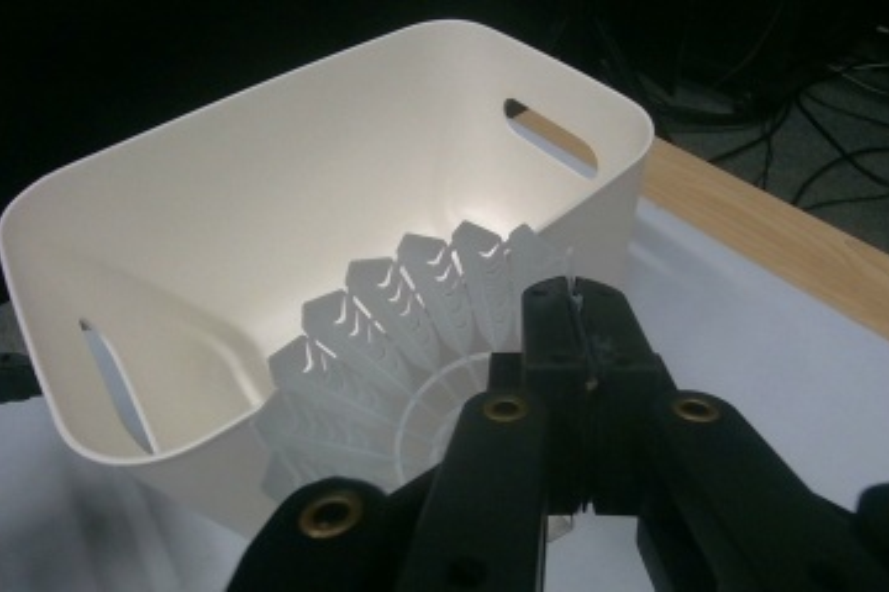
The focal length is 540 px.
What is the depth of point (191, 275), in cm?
31.7
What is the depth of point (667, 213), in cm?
42.3
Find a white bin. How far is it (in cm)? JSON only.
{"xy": [171, 242], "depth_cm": 29.9}
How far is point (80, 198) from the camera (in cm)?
25.4
